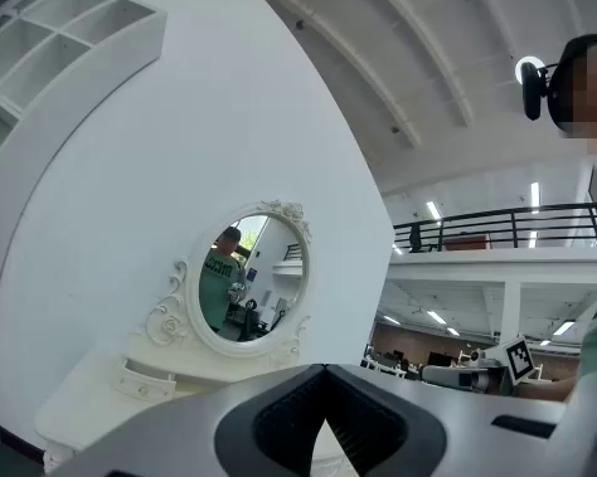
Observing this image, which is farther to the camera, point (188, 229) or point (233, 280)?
point (233, 280)

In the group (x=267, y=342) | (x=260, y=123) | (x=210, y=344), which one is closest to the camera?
(x=210, y=344)

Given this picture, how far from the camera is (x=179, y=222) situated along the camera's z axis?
647 millimetres

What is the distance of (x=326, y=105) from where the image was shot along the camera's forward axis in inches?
46.24

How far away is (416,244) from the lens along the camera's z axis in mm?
3629

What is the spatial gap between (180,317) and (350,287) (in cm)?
86.7

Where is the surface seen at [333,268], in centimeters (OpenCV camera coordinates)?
(18.3, 16.0, 99.0)

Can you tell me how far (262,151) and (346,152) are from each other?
2.024ft

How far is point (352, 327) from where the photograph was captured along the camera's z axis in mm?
1035

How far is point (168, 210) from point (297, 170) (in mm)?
600

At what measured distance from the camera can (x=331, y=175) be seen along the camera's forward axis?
1090mm

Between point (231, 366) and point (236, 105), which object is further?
point (236, 105)

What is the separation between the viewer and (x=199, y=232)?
67.4 centimetres

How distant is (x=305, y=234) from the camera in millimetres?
900

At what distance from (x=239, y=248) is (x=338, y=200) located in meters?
0.610

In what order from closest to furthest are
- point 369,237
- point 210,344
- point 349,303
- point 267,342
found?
point 210,344
point 267,342
point 349,303
point 369,237

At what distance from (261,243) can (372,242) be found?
0.774 metres

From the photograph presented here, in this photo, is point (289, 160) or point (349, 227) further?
point (349, 227)

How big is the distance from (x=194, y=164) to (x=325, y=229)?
0.662 meters

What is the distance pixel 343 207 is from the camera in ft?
3.631

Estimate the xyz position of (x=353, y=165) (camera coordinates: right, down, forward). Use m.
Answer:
(0.354, -0.502, 1.231)

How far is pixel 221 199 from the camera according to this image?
0.732 meters

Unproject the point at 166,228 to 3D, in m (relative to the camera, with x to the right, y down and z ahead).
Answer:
(-0.460, -0.047, 0.622)
